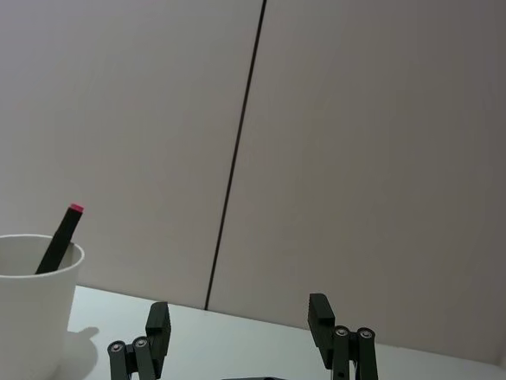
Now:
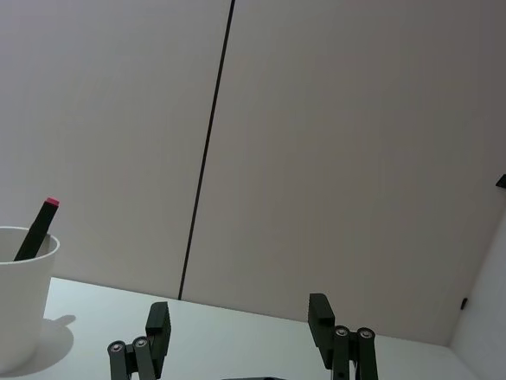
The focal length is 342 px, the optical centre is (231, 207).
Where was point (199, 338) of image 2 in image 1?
[229, 353]
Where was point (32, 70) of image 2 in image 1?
[55, 71]
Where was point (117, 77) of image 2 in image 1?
[142, 76]
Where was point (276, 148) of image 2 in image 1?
[311, 149]
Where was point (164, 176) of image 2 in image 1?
[191, 180]
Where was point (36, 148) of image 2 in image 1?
[59, 152]
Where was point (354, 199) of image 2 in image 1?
[396, 203]
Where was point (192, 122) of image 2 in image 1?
[221, 122]
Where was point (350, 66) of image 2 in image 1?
[394, 58]
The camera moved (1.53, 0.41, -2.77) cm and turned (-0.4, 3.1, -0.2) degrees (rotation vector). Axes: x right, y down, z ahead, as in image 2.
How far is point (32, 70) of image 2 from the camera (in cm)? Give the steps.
In image 1: (55, 71)
Lens distortion: small
Without the rotation = (55, 71) rotated by (0.4, -3.1, 0.2) degrees = (31, 63)
Shift in y = 63 - 70 = -7 px, too small to triangulate
Estimated depth ~ 40.8 cm
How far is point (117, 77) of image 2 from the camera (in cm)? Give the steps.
In image 1: (142, 76)
Lens distortion: small
Without the rotation = (142, 76) rotated by (0.4, -3.1, 0.2) degrees = (122, 71)
Shift in y = 71 - 77 = -6 px, too small to triangulate
Estimated depth ~ 41.0 cm
